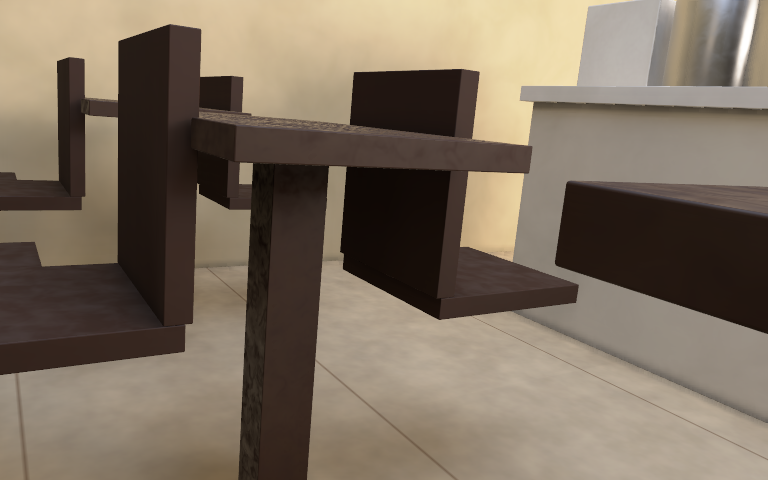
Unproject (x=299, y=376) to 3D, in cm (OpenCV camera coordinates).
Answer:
(-15.3, 24.6, 110.8)

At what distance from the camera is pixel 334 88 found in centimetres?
304.3

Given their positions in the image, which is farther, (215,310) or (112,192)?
(112,192)

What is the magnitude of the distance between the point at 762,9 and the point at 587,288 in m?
1.051

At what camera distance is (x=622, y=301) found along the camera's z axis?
2159 millimetres

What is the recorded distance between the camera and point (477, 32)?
11.263 feet

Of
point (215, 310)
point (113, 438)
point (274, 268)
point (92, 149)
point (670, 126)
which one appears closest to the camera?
point (274, 268)

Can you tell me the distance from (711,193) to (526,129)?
3648mm

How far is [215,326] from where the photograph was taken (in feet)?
7.018

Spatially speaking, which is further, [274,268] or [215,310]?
[215,310]

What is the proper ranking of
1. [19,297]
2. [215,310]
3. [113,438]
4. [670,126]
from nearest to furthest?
1. [19,297]
2. [113,438]
3. [670,126]
4. [215,310]

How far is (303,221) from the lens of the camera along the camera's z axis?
1.047 meters

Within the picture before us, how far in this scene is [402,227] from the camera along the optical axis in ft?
3.783

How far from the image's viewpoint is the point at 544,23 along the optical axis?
3.681 metres

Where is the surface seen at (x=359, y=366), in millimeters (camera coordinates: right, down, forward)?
(-76, 393, 1908)

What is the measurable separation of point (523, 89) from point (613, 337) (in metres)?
1.035

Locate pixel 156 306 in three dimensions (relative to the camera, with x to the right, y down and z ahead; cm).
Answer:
(-31.7, 9.3, 85.5)

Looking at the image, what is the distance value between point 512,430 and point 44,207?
4.691ft

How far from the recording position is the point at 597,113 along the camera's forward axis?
2.224 meters

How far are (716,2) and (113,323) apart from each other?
7.306 ft

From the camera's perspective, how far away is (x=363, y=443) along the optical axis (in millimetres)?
1460

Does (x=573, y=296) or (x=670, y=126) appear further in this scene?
(x=670, y=126)

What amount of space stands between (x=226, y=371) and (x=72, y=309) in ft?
3.181
